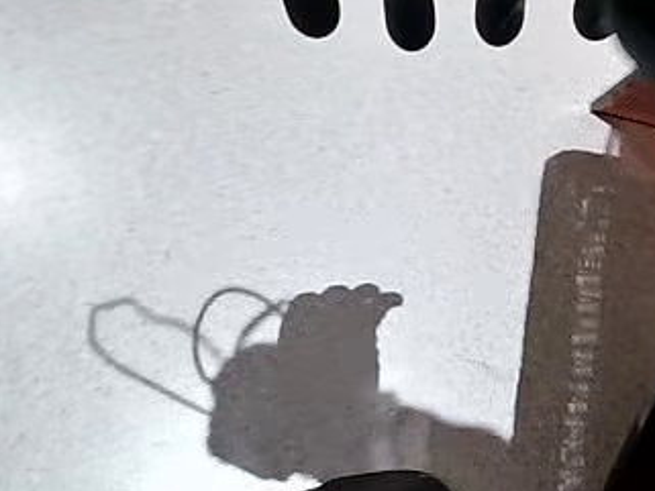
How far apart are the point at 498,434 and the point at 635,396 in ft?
0.41

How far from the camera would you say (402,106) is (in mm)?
587

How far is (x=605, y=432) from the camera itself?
1.675ft

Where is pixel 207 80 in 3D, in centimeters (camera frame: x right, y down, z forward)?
(-10.4, -14.7, 58.0)

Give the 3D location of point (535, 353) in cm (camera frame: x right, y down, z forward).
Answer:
(17.6, 9.2, 52.7)

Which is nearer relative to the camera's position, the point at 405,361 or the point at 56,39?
the point at 405,361

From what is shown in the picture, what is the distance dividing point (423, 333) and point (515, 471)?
0.13 meters

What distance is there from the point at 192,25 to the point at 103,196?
178 millimetres

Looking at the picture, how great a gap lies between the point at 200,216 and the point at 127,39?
179 mm

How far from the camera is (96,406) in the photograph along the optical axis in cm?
49.9

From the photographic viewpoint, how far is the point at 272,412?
1.657 ft

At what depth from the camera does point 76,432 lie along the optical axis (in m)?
0.49

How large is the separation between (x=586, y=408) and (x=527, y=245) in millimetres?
146

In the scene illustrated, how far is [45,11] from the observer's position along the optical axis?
58.9cm

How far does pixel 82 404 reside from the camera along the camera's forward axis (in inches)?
19.66

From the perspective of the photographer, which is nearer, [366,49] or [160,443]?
[160,443]

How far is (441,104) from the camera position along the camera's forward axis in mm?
591

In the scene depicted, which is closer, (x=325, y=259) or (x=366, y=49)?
(x=325, y=259)

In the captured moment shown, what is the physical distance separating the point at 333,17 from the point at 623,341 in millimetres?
468

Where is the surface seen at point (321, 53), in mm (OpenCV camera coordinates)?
(-5, -180, 598)

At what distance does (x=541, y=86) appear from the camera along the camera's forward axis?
1.990 feet
